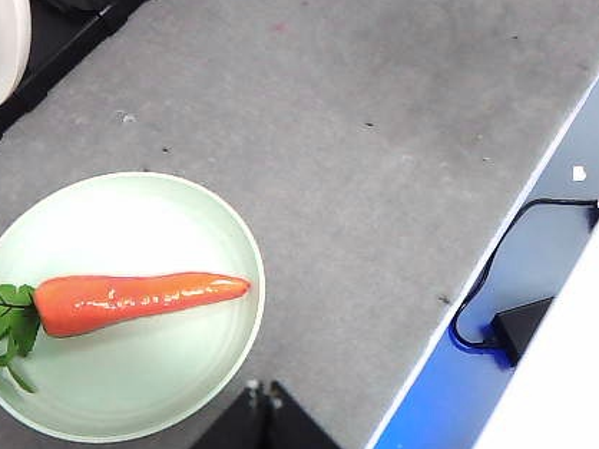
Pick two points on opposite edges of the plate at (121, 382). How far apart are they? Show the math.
Real size ~ 19.0 cm
Edges: (117, 174), (117, 441)
Size in the image = 441 - 174 = 267 px
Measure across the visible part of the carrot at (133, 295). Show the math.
Real size ~ 13.0 cm
Edges: (38, 311), (236, 278)
Size in the image = sqrt((236 - 38)**2 + (311 - 278)**2) = 201 px
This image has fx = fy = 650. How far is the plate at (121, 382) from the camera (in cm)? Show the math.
Distance = focal length * real size / size in the image = 650 * 19.0 / 267 = 46.3 cm
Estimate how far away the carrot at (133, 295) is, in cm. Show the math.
Distance = focal length * real size / size in the image = 650 * 13.0 / 201 = 42.0 cm
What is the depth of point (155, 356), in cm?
44.0
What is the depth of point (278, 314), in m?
0.451
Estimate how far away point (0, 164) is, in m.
0.524
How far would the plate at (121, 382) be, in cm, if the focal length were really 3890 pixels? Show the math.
Distance = focal length * real size / size in the image = 3890 * 19.0 / 267 = 276.8 cm
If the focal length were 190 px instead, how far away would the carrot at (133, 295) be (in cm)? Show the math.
Distance = focal length * real size / size in the image = 190 * 13.0 / 201 = 12.3 cm
